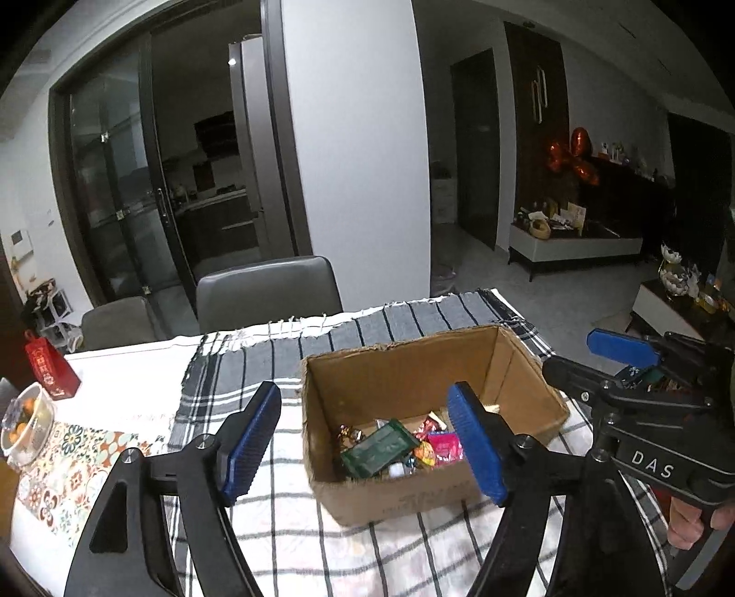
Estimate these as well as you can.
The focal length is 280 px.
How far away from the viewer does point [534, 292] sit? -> It's roughly 6.3 feet from the lens.
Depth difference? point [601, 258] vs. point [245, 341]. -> 5.1 feet.
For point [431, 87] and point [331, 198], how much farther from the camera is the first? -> Looks like 4.3 feet.
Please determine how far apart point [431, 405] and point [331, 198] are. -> approx 3.5 feet
